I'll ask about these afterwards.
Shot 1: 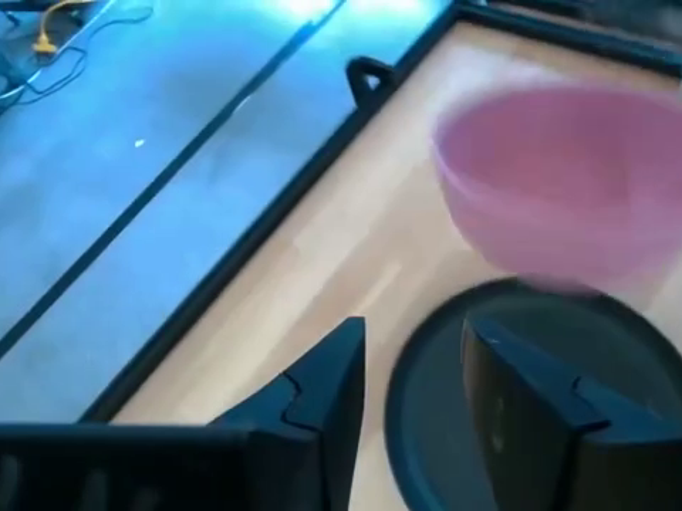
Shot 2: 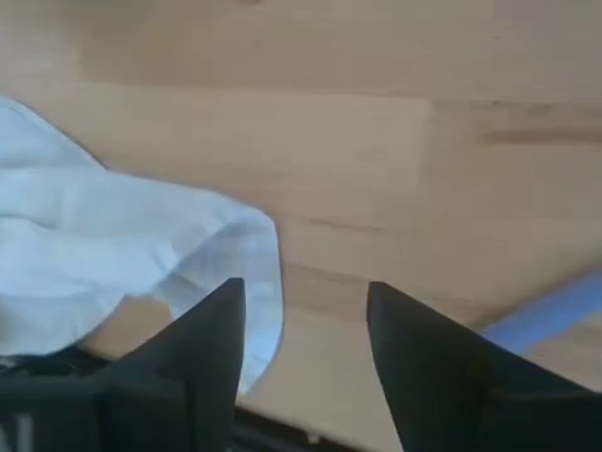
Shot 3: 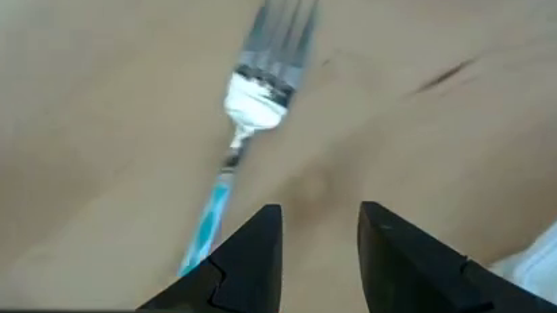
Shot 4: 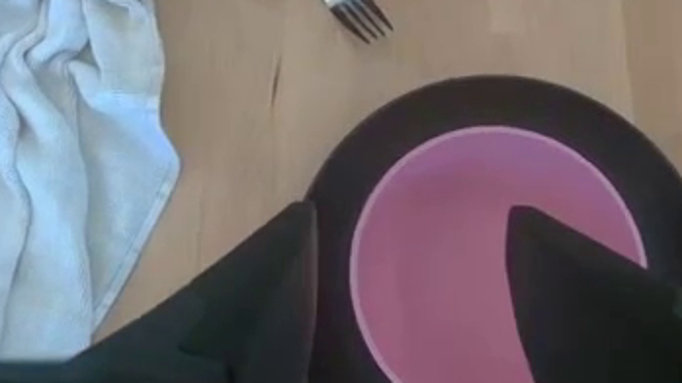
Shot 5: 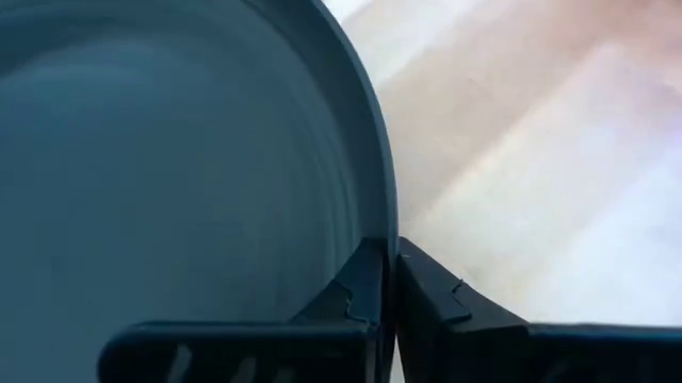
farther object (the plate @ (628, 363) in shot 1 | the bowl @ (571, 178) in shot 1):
plate
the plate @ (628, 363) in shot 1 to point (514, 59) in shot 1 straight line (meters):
0.42
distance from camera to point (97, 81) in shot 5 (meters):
0.14
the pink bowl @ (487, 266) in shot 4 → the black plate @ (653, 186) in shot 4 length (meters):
0.11
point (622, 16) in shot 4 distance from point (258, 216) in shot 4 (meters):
0.28
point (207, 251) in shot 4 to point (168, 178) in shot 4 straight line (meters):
0.05
